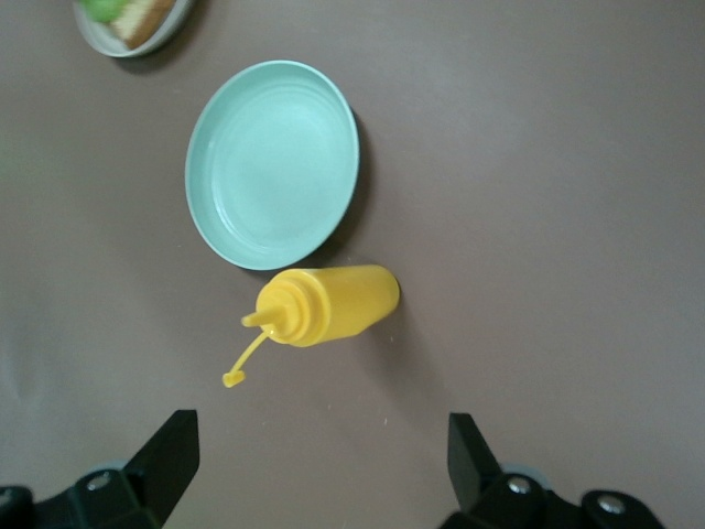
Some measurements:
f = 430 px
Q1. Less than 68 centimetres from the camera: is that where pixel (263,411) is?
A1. yes

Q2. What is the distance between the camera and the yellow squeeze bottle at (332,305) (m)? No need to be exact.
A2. 0.24 metres

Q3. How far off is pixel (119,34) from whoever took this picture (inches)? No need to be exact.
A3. 20 inches

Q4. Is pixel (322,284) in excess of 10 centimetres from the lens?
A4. yes

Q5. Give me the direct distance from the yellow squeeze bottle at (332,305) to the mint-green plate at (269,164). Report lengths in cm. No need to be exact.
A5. 24 centimetres

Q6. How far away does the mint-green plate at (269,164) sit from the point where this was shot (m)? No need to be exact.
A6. 0.42 metres

